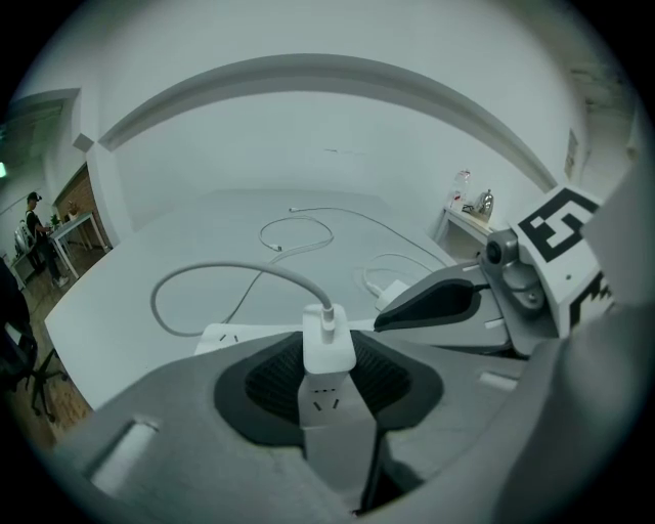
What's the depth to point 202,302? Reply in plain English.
Point 202,302 lies at roughly 181 mm from the camera.
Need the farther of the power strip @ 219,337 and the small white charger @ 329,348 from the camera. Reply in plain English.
Comparing how far the power strip @ 219,337 and the small white charger @ 329,348 are from the camera, the farther is the power strip.
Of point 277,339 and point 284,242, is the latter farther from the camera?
yes
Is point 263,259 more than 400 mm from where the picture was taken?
no
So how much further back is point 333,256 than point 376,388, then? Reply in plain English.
The distance from the camera to point 333,256 minus the distance to point 376,388 comes out to 237 mm.
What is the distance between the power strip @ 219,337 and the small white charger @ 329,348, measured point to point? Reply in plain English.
In the real scene, the power strip @ 219,337 and the small white charger @ 329,348 are separated by 114 mm, point to point.
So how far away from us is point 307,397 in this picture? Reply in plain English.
The depth at point 307,397 is 97 mm.
